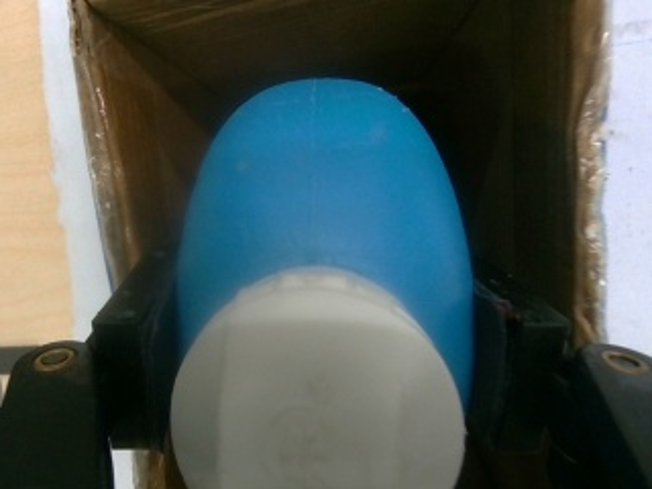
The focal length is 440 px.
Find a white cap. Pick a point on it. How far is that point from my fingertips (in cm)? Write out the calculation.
Where the fingertips would meet: pixel (305, 270), depth ≈ 11.2 cm
White cap: pixel (316, 398), depth ≈ 5.6 cm
Forward = object depth - fingertip depth = 5.6 - 11.2 = -5.6 cm
Right of the fingertips ≈ -0.4 cm
Down from the fingertips ≈ 1.3 cm
Distance = sqrt(forward^2 + right^2 + down^2) = sqrt((-5.6)^2 + (-0.4)^2 + 1.3^2) = 5.8 cm
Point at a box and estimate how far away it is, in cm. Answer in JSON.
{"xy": [492, 66], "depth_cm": 11.4}
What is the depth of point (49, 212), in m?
0.307
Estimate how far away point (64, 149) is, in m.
0.284
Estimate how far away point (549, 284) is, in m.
0.075
